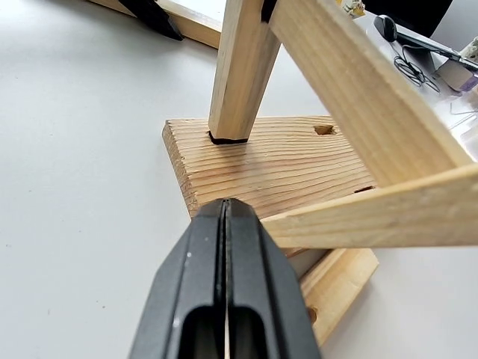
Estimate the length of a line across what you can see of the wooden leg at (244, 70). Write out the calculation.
Physical span: about 3.5 cm
Opposite edges: (217, 66), (270, 74)
Span in the image = sqrt((270 - 217)^2 + (74 - 66)^2) = 54 px
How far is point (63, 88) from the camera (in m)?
0.18
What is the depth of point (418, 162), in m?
0.07
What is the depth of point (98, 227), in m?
0.14
